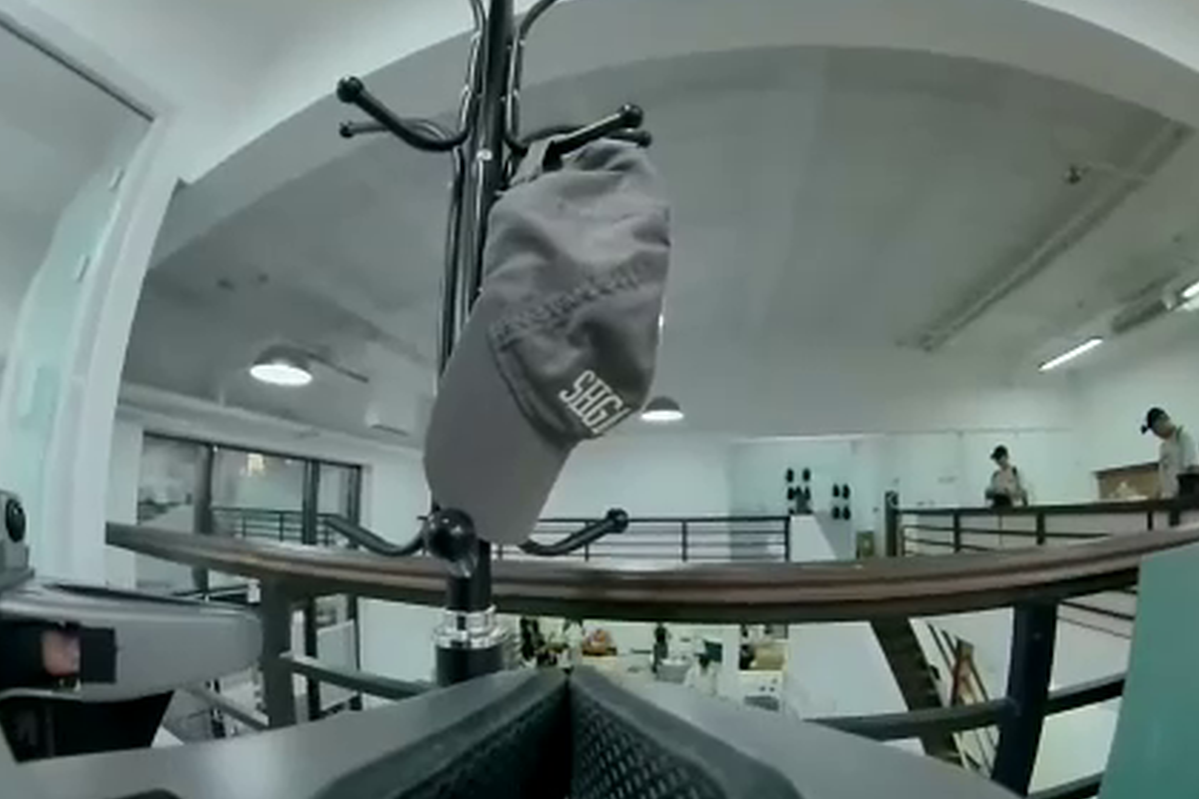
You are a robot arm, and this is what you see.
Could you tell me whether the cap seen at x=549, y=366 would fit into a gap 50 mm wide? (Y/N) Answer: N
